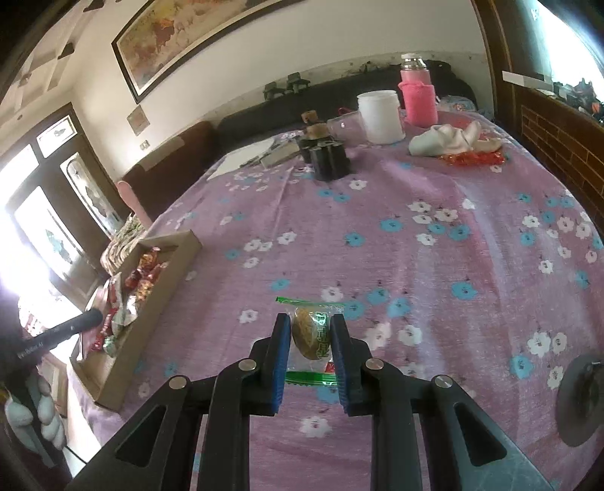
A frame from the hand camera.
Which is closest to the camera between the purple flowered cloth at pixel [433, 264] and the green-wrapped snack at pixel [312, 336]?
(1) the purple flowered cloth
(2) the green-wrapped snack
(2) the green-wrapped snack

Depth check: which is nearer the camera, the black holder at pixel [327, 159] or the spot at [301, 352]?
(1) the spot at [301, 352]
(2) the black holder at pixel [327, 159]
(1) the spot at [301, 352]

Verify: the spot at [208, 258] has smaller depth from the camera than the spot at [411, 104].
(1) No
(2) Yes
(2) Yes

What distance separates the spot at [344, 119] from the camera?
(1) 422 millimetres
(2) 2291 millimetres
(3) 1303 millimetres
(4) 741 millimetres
(1) 422 millimetres

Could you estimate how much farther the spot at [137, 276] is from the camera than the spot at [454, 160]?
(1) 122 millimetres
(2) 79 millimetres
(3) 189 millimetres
(2) 79 millimetres

